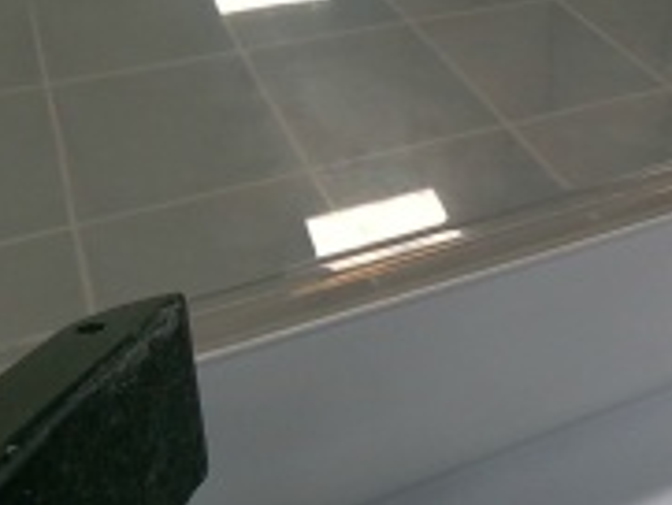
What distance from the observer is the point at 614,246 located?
0.172 m

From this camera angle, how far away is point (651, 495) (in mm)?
203

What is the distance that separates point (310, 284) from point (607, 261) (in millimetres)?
66

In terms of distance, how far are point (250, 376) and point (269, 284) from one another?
1.9cm

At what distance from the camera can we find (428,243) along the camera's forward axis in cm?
16.8

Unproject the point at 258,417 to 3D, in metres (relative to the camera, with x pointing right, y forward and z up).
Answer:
(-0.016, 0.175, -0.035)

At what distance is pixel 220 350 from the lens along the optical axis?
0.158m

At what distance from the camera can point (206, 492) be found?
186 millimetres

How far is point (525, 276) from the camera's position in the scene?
169 mm

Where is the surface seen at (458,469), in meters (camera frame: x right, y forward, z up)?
(0.034, 0.217, -0.060)

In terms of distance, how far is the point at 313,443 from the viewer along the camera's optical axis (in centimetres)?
18.7

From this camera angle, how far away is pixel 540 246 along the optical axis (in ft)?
0.546

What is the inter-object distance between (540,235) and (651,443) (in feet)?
0.288

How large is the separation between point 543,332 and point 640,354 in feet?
0.130

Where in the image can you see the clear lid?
(280, 105)
